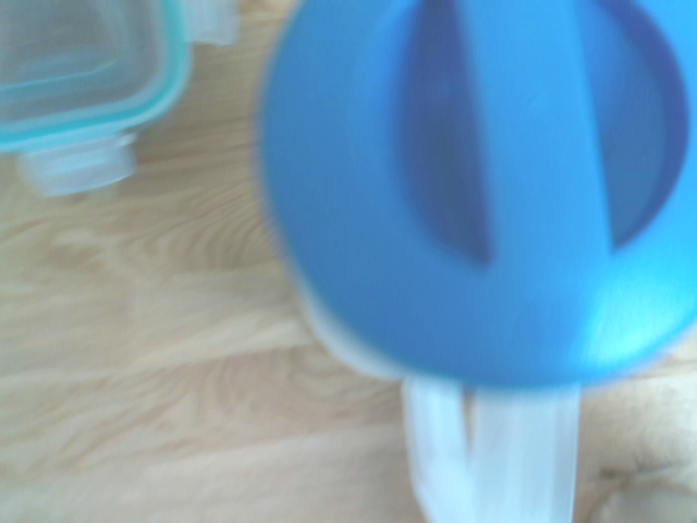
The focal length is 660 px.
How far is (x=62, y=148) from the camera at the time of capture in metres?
0.329

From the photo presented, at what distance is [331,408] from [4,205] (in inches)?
8.81

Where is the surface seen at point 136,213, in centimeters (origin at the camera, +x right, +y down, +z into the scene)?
(-12.6, -2.5, 39.4)

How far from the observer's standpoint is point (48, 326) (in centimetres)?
37.8

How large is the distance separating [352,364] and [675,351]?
0.194 m

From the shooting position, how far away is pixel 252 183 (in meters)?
0.402

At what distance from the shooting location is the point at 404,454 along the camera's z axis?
37.6 cm

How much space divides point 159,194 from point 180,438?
0.142 meters

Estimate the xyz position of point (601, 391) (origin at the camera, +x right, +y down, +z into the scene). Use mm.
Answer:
(148, 80, 392)

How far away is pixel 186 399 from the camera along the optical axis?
0.375m

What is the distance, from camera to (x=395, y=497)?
37.1 centimetres

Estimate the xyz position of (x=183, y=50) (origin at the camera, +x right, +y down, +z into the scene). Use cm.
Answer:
(-8.6, -10.6, 34.4)

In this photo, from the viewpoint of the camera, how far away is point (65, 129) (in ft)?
1.051

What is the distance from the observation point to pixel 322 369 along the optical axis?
0.383 meters

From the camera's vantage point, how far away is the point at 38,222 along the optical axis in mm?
388

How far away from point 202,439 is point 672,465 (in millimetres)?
270

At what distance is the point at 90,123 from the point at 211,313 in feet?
0.406
